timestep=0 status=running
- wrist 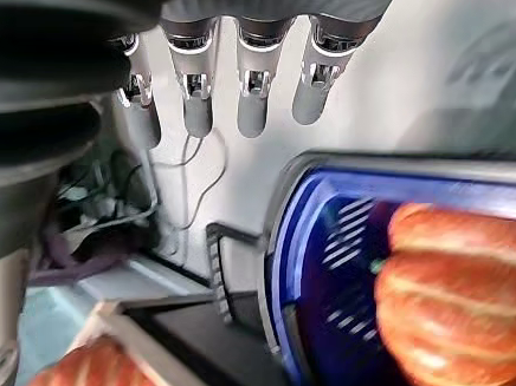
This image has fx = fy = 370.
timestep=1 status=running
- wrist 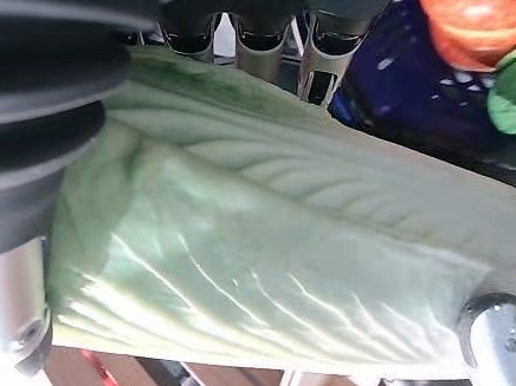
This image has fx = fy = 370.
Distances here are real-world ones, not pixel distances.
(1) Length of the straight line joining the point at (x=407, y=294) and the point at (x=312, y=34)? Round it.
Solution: 9 centimetres
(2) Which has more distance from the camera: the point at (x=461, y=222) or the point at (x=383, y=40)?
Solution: The point at (x=383, y=40)
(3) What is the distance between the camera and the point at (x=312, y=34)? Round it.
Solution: 12 centimetres
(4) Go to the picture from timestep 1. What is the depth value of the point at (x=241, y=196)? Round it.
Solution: 10 centimetres
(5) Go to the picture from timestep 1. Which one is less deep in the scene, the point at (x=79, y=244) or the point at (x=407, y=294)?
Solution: The point at (x=79, y=244)
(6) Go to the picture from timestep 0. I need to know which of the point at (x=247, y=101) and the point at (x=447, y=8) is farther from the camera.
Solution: The point at (x=447, y=8)
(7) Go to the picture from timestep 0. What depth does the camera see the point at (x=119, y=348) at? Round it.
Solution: 51 centimetres
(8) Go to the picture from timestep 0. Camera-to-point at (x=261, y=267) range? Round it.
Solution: 38 centimetres
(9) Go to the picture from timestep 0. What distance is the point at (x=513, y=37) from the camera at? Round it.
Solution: 53 centimetres
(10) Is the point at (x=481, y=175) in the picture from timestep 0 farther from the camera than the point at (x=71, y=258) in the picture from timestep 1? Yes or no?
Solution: Yes
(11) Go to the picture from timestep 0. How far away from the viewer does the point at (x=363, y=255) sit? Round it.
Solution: 45 centimetres
